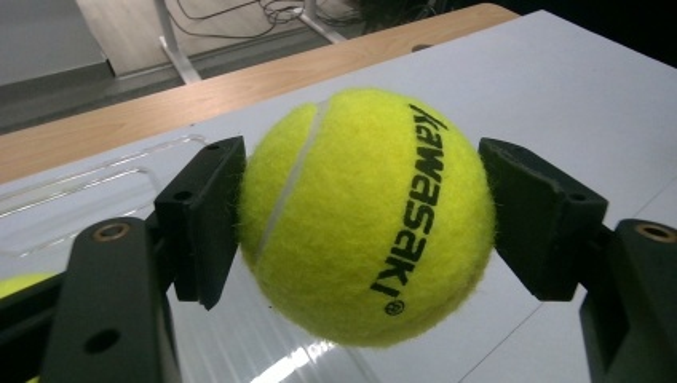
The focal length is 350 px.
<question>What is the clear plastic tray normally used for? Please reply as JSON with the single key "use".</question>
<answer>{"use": "holding and organising items"}</answer>
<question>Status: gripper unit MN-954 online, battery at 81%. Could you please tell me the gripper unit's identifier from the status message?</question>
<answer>MN-954</answer>
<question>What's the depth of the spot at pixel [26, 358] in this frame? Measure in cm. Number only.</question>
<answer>6.4</answer>
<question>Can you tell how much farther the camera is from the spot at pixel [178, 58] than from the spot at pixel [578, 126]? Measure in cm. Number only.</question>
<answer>117.1</answer>
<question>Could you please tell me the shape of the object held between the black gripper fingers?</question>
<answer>The held object is round, like a sphere.</answer>
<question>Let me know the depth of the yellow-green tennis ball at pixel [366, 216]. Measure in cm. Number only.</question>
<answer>7.5</answer>
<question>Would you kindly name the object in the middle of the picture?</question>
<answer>A tennis ball</answer>
